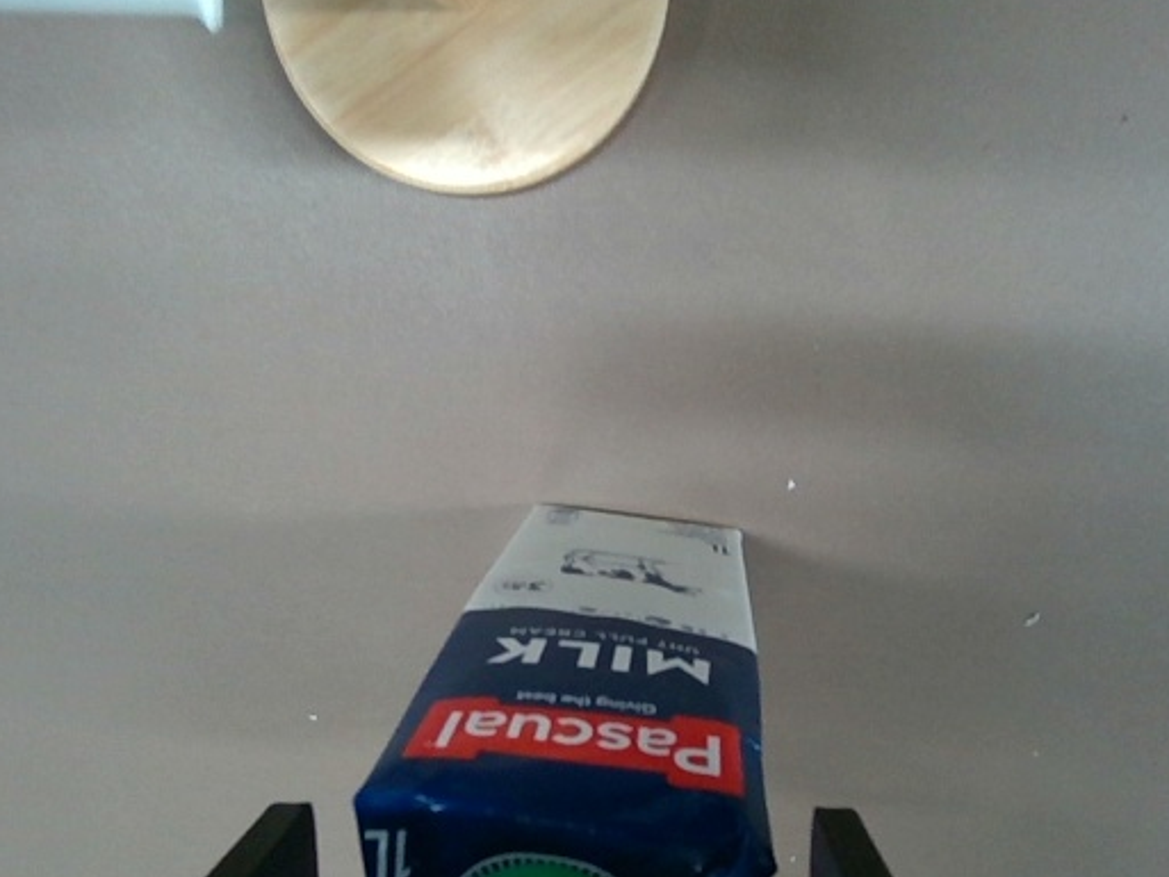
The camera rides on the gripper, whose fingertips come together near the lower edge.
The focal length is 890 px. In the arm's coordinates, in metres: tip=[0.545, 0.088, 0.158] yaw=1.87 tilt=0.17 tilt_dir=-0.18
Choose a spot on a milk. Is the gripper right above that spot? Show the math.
Milk: pixel (591, 727)
Going straight down, the gripper lands at: (562, 862)
Error right in the picture ≈ 0.006 m
Error up in the picture ≈ 0.025 m
Picture right, in the arm's axes = (cos(yaw), sin(yaw)) = (cos(1.87), sin(1.87)) = (-0.295, 0.956)
Picture up, in the arm's axes = (-sin(yaw), cos(yaw)) = (-0.956, -0.295)
Move = error right × picture right + error up × picture up = 0.006 × (-0.295, 0.956) + 0.025 × (-0.956, -0.295) = (-0.026, -0.002) m
Target = tip + move = (0.545, 0.088) + (-0.026, -0.002) = (0.519, 0.086) m
Length of the move = √((-0.026)² + (-0.002)²) = 0.026 m
Lined up (within 0.02 m)? 0.026 ≥ 0.02, so no
